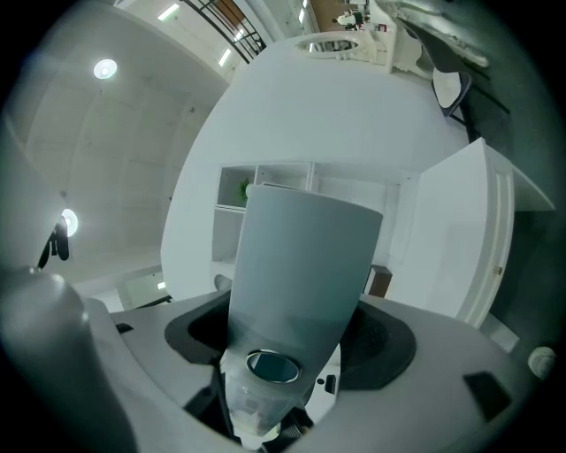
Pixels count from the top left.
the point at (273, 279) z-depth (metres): 0.07
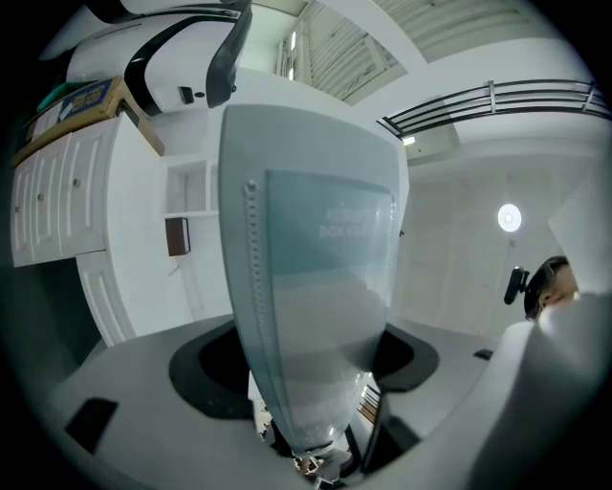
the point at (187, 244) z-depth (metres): 0.67
